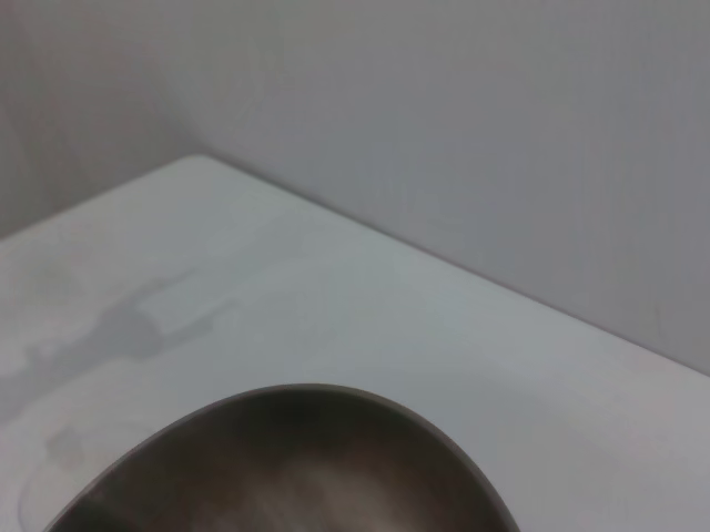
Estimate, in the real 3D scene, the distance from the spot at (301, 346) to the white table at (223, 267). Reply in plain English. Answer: The distance of the spot at (301, 346) from the white table at (223, 267) is about 5.8 inches.
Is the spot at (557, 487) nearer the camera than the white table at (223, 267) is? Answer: yes
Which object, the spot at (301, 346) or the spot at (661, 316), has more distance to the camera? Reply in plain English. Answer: When the spot at (301, 346) and the spot at (661, 316) are compared by camera distance, the farther is the spot at (301, 346).
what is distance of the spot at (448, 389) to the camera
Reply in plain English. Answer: Seen from the camera, the spot at (448, 389) lies at a depth of 17.1 inches.
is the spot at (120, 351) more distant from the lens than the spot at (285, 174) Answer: no
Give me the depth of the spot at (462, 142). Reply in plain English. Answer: Seen from the camera, the spot at (462, 142) lies at a depth of 18.2 inches.
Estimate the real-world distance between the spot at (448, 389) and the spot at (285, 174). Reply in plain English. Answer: The direct distance between the spot at (448, 389) and the spot at (285, 174) works out to 12.4 inches.
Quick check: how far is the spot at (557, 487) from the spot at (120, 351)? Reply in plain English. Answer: The Euclidean distance from the spot at (557, 487) to the spot at (120, 351) measures 13.5 inches.
